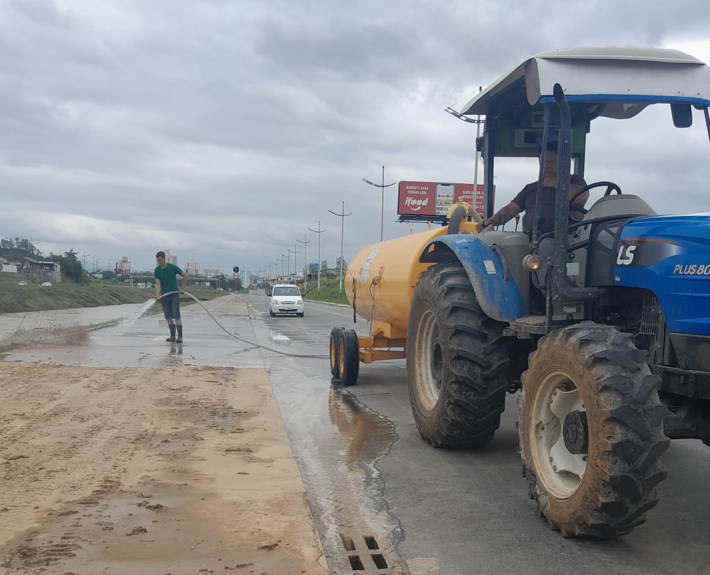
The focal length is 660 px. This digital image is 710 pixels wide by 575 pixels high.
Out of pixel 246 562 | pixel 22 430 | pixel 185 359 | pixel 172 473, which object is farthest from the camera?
pixel 185 359

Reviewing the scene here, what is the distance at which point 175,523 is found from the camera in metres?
3.95

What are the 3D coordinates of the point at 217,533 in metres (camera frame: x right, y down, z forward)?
(-0.79, 1.42, 3.81)

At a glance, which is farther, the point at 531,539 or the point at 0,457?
the point at 0,457

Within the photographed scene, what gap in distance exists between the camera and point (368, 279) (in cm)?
982

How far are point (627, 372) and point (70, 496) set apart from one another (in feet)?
11.6

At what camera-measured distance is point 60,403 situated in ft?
23.8

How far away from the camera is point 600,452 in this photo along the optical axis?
351cm

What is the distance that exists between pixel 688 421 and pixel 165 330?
16.2m

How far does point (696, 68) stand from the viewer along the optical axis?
4.73 m

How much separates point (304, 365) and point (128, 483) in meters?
7.00

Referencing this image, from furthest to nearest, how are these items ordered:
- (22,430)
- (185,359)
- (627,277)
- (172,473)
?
(185,359) > (22,430) > (172,473) > (627,277)

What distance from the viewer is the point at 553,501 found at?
395cm

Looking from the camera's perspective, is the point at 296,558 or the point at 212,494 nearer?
the point at 296,558

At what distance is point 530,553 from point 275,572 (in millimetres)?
1434

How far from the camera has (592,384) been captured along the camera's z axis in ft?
11.8

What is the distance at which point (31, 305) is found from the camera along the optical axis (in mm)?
31047

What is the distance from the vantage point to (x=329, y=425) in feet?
22.6

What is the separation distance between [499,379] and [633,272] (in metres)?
1.53

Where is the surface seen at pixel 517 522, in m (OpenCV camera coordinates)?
(1.03, 1.49, 4.18)

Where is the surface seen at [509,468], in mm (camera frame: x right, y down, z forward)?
(1262, 1472, 5375)

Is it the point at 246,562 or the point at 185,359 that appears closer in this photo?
the point at 246,562

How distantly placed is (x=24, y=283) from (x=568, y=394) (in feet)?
129
